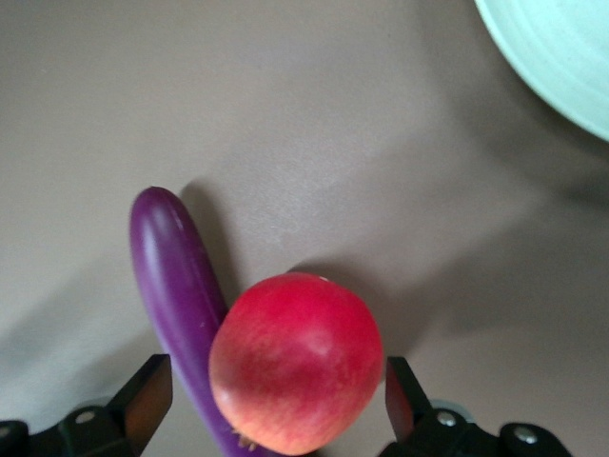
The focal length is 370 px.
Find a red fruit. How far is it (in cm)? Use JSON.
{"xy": [297, 354], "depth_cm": 14.5}
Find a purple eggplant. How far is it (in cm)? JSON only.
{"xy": [178, 286], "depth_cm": 18.1}
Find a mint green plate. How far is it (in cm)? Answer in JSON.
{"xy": [553, 40], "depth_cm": 15.2}
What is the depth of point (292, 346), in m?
0.145
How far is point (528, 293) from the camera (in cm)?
17.8
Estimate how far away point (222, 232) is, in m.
0.219
